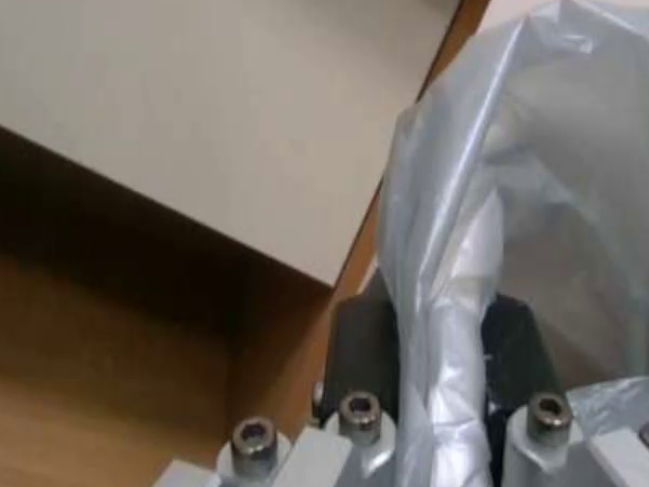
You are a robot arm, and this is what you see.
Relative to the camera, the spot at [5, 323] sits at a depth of 458 millimeters.
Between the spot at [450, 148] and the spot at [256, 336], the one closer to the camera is the spot at [450, 148].
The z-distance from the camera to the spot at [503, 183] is 134 millimeters.
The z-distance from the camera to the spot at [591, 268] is 151 millimeters.
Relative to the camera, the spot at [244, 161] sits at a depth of 270 millimeters.
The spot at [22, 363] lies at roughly 441 millimeters from the camera.
